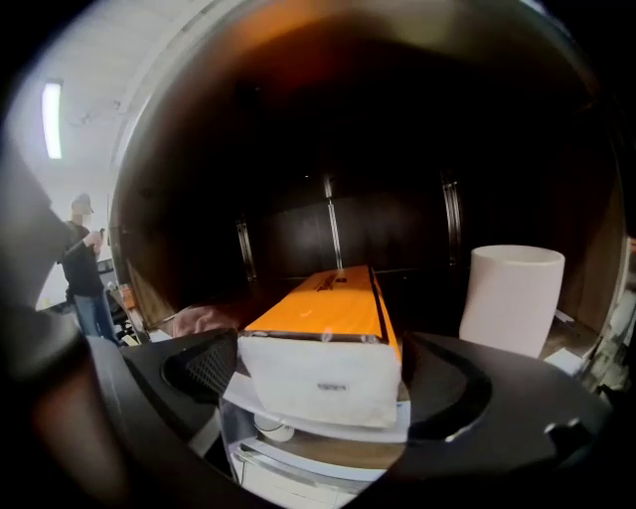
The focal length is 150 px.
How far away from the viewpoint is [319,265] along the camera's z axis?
49.6 centimetres

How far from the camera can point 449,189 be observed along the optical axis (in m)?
0.327

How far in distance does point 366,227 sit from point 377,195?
0.099 meters

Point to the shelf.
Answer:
[333,452]

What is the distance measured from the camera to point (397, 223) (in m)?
0.403

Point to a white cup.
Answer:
(512, 299)

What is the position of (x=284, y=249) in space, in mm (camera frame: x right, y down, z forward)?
(-124, -24, 525)

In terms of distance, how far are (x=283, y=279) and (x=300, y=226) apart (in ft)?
0.658

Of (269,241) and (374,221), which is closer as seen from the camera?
(374,221)

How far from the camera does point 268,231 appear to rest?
0.532 metres

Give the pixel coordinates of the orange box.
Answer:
(323, 313)

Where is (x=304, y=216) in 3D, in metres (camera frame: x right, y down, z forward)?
(-0.049, -0.130, 0.481)

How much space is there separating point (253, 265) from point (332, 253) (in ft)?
1.082

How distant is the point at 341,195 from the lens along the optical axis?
1.425 ft

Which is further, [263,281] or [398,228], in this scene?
[263,281]

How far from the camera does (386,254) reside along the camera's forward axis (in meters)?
0.426

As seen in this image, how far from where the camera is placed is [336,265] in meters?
0.479

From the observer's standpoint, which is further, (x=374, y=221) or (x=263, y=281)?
(x=263, y=281)

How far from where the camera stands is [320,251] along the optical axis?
48.7 cm

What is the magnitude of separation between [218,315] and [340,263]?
1.190 ft
